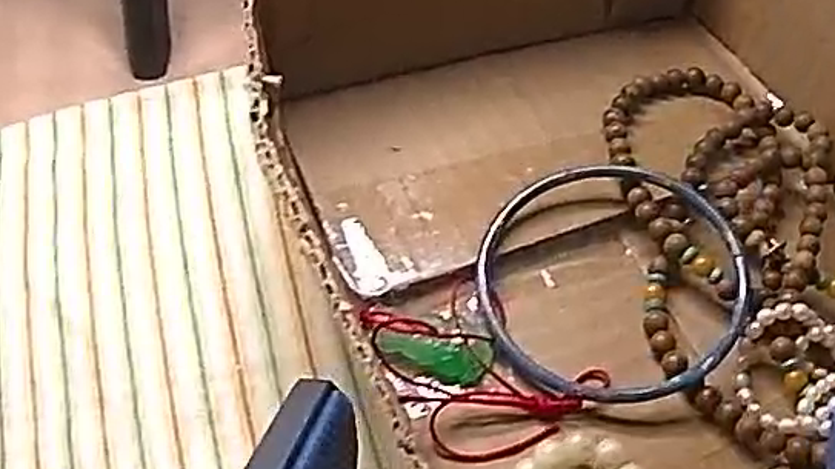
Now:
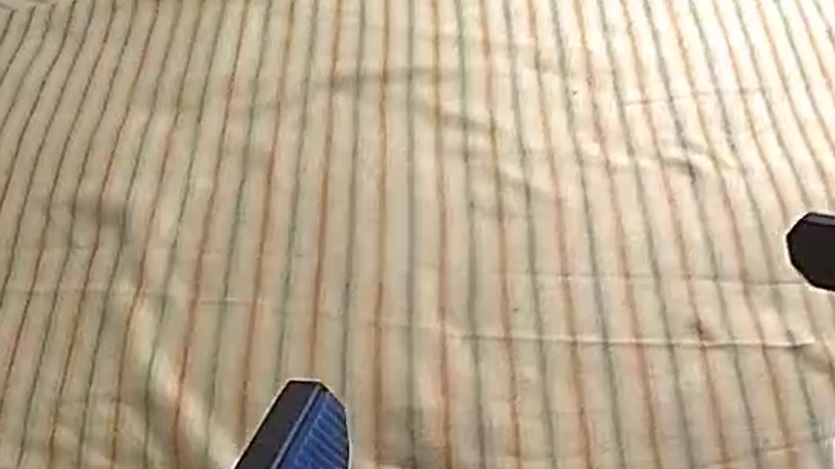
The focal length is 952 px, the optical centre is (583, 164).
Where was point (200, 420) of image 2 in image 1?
out of view
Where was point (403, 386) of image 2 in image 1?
out of view
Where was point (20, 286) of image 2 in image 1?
out of view
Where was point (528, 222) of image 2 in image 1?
out of view
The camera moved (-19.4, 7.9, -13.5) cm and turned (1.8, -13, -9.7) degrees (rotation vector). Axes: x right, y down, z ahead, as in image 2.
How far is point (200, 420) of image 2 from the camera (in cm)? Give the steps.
Same point in image 1: out of view, so can't triangulate
Depth: about 23.4 cm
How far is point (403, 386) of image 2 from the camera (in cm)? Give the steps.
Same point in image 1: out of view, so can't triangulate
Depth: about 25.2 cm
